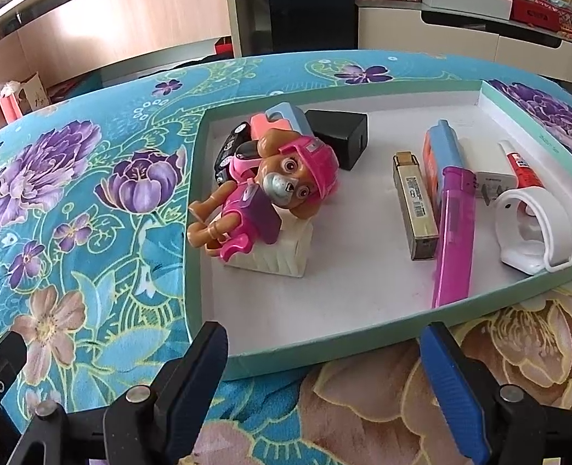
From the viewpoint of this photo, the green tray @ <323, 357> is 14.5 centimeters away.
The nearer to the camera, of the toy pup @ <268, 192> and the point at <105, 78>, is the toy pup @ <268, 192>.
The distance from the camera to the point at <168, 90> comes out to 38.7 centimeters.
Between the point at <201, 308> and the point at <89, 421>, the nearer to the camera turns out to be the point at <89, 421>.
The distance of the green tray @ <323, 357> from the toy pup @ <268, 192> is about 8.2 centimeters.
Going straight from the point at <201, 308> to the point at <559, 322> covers 20.1 centimeters.
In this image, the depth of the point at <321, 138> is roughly 23.9 centimeters.
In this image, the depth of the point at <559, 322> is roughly 14.0 centimeters.
